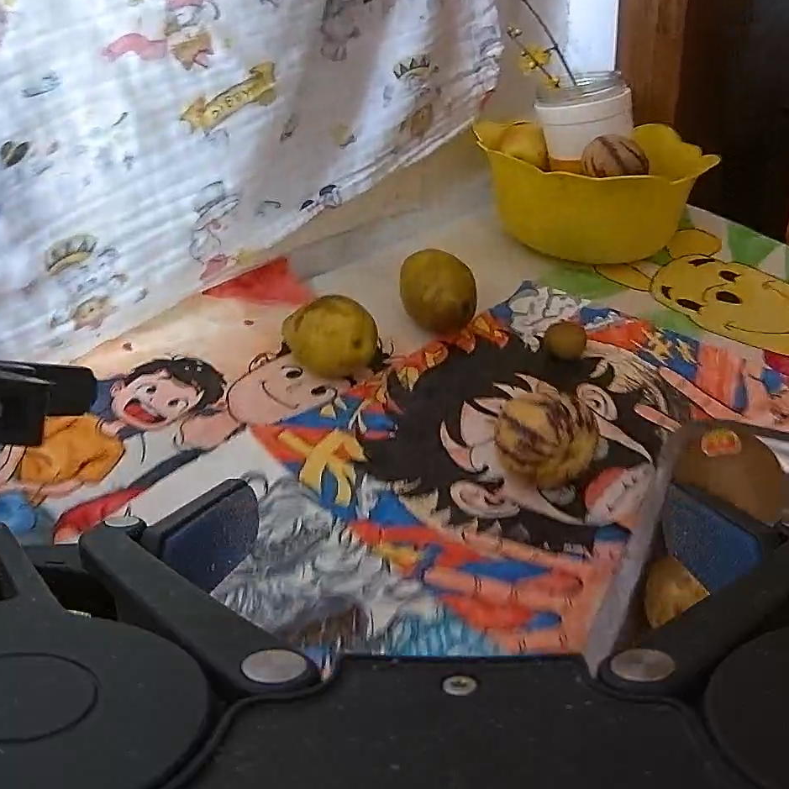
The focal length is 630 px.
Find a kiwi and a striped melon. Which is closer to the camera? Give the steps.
Kiwi: pixel (731, 468), depth ~ 26.8 cm
Striped melon: pixel (546, 436), depth ~ 29.5 cm
Comparison: 26.8 < 29.5
Closer to the camera: kiwi
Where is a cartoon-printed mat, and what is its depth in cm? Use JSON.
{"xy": [746, 293], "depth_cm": 51.0}
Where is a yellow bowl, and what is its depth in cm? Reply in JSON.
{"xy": [586, 208], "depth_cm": 48.2}
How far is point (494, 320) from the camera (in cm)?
46.0
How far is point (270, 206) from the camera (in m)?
0.440
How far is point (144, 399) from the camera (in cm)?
36.8
